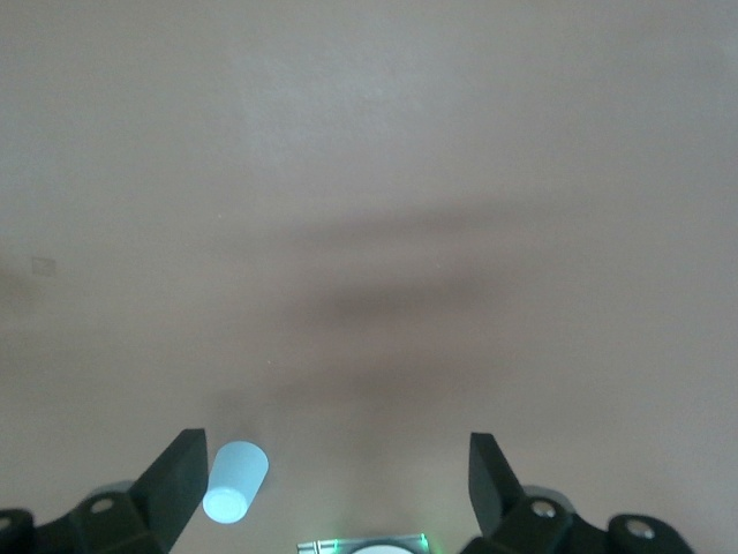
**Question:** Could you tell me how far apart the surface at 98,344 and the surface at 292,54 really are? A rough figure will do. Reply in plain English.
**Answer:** My estimate is 44 centimetres.

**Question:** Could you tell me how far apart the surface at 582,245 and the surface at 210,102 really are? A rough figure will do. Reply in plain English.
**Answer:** My estimate is 47 centimetres.

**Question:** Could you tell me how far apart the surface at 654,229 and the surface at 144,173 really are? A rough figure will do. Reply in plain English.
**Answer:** My estimate is 62 centimetres.

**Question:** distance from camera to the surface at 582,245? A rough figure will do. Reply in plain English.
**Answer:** It's roughly 55 centimetres from the lens.

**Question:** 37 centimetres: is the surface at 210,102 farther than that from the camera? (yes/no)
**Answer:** Yes

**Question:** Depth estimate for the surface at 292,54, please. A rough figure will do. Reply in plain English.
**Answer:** I'd say 49 centimetres.

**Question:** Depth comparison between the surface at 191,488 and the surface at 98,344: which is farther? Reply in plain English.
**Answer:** The more distant is the surface at 98,344.

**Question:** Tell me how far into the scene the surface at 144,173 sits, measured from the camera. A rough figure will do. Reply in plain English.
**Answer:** Looks like 52 centimetres.

